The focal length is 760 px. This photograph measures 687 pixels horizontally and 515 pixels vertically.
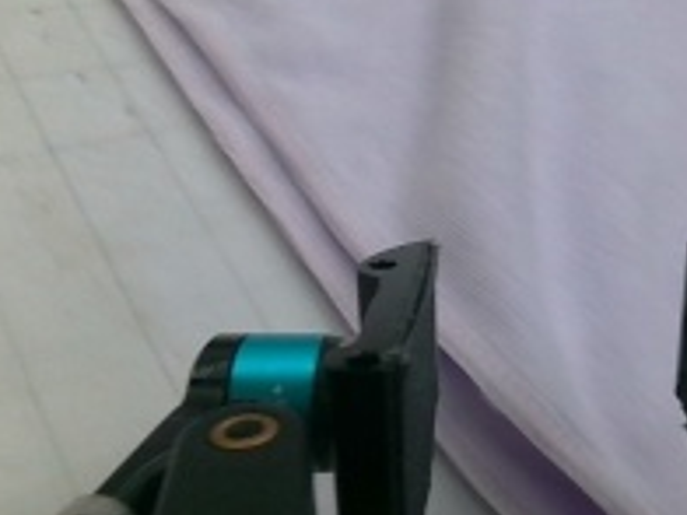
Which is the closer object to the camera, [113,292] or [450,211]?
[113,292]

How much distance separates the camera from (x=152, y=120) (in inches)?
7.27

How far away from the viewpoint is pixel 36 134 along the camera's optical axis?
0.575ft

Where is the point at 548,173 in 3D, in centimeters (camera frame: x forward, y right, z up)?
(20.1, 5.6, 2.3)

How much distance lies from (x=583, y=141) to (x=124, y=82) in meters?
0.121

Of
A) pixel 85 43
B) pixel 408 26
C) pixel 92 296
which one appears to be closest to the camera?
pixel 92 296

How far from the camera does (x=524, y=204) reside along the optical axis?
19.1 cm

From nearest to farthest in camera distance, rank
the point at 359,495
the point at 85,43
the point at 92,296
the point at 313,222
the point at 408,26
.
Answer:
1. the point at 359,495
2. the point at 92,296
3. the point at 313,222
4. the point at 85,43
5. the point at 408,26

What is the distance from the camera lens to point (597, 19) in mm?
262

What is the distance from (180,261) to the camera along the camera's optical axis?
0.160m

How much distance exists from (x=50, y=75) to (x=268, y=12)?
0.062 meters

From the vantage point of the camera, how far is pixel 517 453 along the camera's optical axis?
14.3 centimetres

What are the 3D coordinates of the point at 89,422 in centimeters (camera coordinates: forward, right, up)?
(13.5, -4.1, -2.7)

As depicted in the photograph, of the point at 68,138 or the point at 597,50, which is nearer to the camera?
the point at 68,138

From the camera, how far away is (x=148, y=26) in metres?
0.206

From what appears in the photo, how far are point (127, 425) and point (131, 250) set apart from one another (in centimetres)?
3.8

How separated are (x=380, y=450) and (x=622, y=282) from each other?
12.4 centimetres

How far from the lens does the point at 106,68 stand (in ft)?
0.634

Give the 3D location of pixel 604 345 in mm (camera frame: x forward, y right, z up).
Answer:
(164, 59, -20)

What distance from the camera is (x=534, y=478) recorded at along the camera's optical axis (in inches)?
5.53

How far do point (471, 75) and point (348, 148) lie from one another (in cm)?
5.4

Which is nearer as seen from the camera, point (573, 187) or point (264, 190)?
point (264, 190)

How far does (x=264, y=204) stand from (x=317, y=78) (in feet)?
0.160
